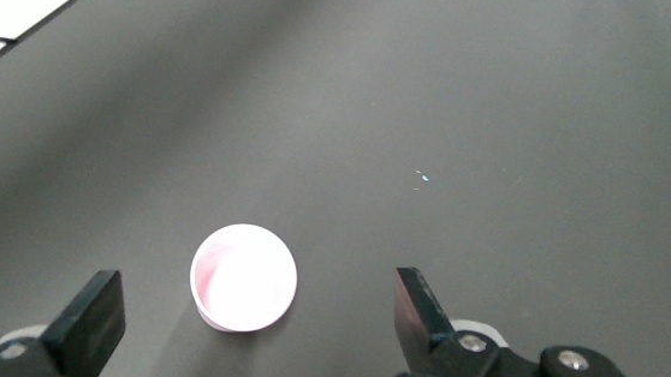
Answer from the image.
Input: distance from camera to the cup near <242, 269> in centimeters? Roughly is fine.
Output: ~39 cm
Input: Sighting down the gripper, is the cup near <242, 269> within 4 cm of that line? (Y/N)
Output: N
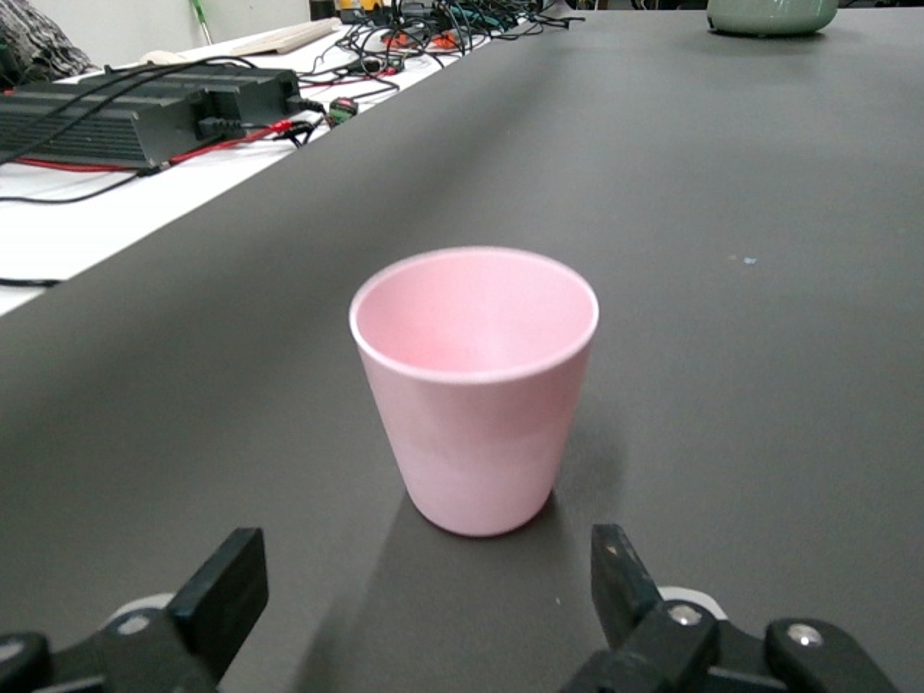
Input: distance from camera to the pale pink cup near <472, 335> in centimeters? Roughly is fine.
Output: ~22 cm
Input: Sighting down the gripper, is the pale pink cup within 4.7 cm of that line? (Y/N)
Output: N
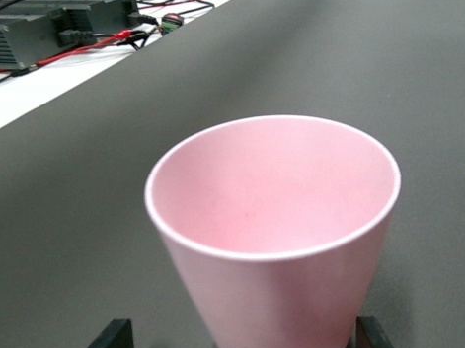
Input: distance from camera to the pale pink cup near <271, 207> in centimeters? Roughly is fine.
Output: ~15 cm
